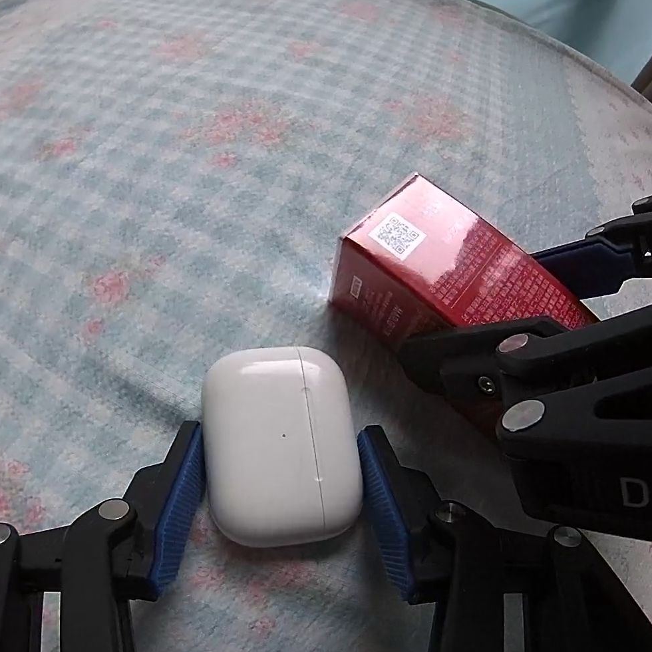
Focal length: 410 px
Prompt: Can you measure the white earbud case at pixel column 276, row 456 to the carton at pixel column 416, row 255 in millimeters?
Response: Around 68mm, point to point.

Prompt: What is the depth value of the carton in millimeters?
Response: The carton sits about 112mm away.

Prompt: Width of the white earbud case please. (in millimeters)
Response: Maybe 42mm.

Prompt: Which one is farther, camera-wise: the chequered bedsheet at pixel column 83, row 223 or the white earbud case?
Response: That's the chequered bedsheet.

